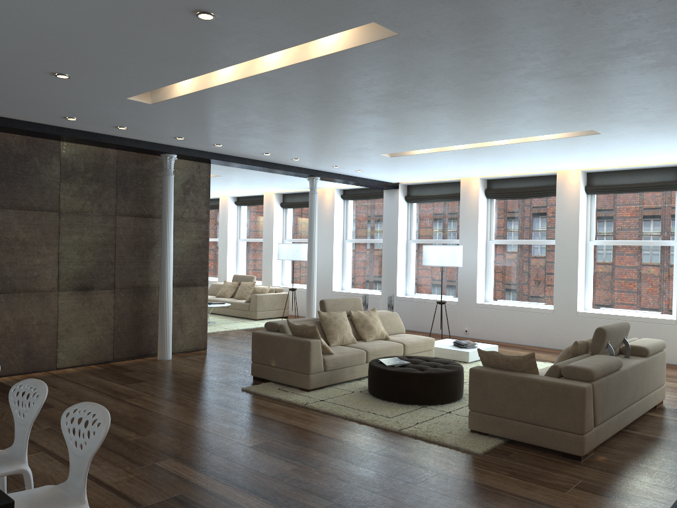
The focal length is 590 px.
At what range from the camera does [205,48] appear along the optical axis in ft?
13.6

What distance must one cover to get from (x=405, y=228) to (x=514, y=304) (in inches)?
110

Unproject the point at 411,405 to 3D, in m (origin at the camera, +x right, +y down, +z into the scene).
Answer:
(0.75, 1.56, 6.01)

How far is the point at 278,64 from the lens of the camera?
4.55 meters

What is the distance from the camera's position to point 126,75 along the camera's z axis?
4.84 metres

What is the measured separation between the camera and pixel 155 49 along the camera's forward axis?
13.7 ft

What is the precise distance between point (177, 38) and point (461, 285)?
323 inches

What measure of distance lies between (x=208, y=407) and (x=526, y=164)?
19.9 feet

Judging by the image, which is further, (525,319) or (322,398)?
(525,319)

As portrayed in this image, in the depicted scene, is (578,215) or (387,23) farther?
(578,215)

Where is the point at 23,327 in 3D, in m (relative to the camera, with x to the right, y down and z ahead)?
(-3.83, 0.89, 7.13)

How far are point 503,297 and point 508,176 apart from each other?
7.36 feet

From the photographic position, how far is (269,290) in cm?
1348

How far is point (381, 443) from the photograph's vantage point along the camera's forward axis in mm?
4869

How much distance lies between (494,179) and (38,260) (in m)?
7.77

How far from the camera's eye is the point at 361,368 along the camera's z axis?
7.16m

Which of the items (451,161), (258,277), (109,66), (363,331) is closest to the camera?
(109,66)

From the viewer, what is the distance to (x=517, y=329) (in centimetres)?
1036

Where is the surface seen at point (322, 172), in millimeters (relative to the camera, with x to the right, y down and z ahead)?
(-276, -1436, 10398)

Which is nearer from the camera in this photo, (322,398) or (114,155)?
(322,398)

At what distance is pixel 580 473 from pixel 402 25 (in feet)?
11.1

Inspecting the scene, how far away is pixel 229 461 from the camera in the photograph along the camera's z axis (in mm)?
4386

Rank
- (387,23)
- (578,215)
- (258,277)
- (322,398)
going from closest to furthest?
1. (387,23)
2. (322,398)
3. (578,215)
4. (258,277)
